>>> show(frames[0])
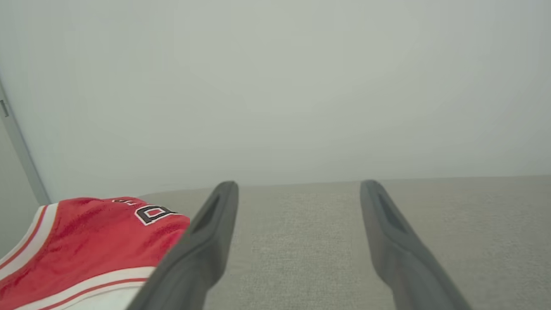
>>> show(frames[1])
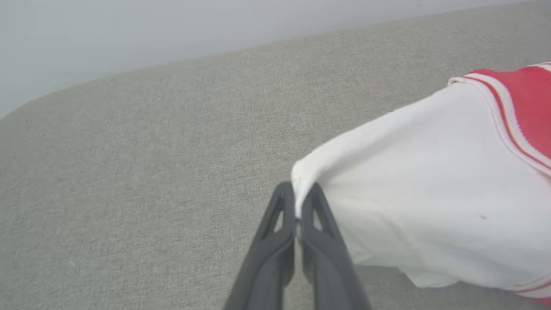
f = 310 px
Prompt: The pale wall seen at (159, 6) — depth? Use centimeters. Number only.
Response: 50.6

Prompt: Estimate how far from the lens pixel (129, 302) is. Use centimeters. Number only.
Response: 20.9

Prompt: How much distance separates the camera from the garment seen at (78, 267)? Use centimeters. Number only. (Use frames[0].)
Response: 32.1

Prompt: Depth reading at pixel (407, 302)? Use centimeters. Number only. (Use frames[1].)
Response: 17.5

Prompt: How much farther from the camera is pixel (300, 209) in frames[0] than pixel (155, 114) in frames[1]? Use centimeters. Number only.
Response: 9.4

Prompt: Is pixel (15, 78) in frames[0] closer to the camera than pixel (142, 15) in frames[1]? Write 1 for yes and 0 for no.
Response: 0

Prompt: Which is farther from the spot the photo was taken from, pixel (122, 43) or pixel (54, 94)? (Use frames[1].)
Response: pixel (122, 43)

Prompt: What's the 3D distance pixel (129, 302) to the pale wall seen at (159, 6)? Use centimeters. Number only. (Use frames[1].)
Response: 45.2

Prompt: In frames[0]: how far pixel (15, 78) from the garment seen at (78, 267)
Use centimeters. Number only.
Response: 61.0

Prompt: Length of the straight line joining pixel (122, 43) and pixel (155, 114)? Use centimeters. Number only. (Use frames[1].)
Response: 28.7

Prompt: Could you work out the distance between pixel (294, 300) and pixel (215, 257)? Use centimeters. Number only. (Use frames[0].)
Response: 22.3

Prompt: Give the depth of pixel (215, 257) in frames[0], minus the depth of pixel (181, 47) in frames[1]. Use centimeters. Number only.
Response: -47.7

